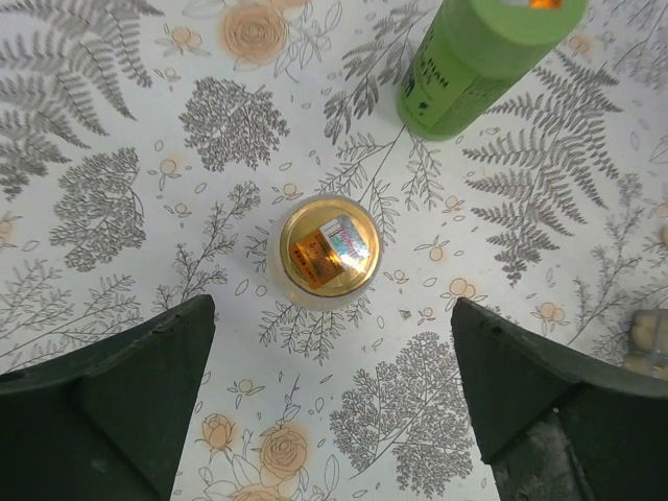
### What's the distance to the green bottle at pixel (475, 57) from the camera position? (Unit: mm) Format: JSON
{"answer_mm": 165}

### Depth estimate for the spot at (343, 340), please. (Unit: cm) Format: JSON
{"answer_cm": 24.1}

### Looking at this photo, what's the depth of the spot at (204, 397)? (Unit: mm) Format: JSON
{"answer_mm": 231}

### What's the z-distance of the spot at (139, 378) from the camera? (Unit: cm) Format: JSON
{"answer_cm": 9.3}

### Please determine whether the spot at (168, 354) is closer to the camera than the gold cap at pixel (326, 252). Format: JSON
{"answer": true}

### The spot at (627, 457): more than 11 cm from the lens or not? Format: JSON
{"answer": false}

